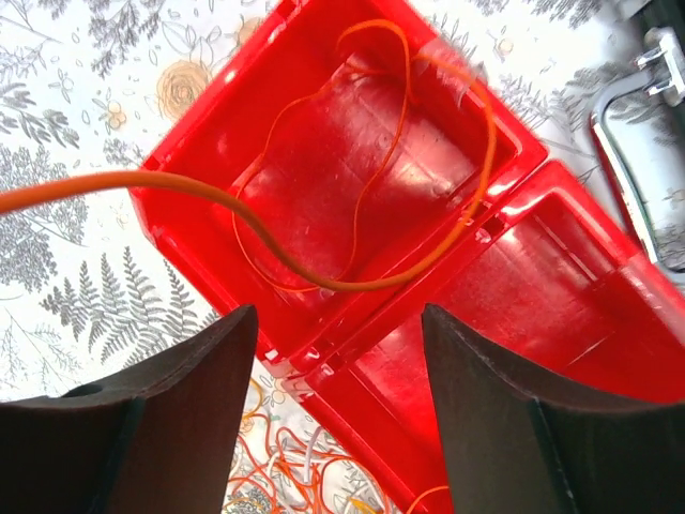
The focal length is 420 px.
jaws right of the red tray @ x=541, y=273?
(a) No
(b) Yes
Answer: a
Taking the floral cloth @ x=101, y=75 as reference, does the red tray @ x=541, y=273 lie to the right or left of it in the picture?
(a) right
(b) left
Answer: a
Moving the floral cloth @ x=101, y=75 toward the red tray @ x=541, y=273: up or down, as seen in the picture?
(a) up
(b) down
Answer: b
